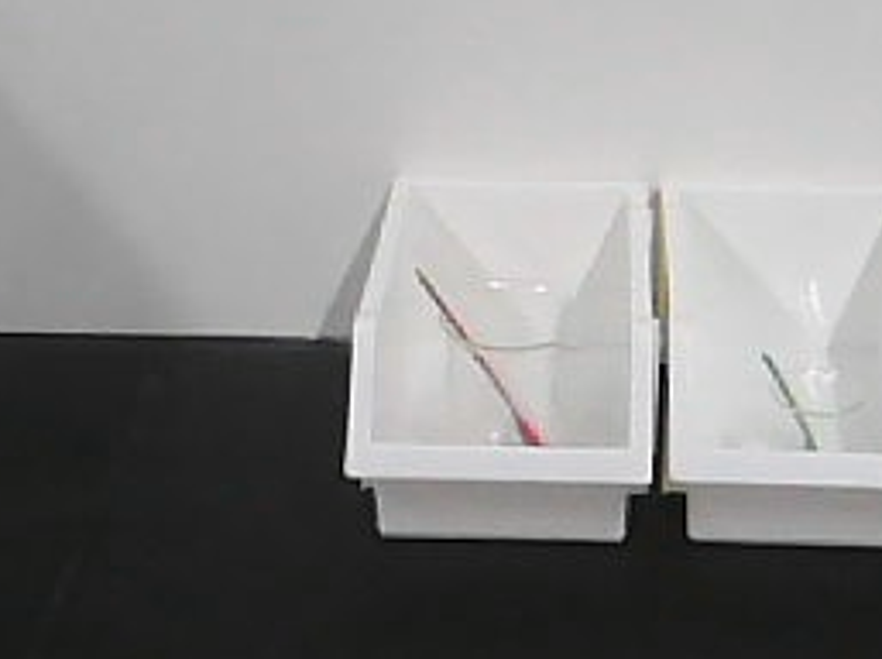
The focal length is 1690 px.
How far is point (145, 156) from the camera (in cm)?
103.0
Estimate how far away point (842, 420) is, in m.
0.962
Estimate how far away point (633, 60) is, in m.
0.996
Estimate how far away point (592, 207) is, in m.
1.020
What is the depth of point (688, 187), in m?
1.019
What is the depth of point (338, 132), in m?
1.020
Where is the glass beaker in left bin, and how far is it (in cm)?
(506, 331), 104.6 cm
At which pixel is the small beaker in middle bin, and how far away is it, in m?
(804, 399), 0.987 m
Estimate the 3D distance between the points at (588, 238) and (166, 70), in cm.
27.2
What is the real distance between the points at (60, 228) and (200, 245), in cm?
8.8
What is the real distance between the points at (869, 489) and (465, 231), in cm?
31.2
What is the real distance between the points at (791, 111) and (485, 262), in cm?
20.7
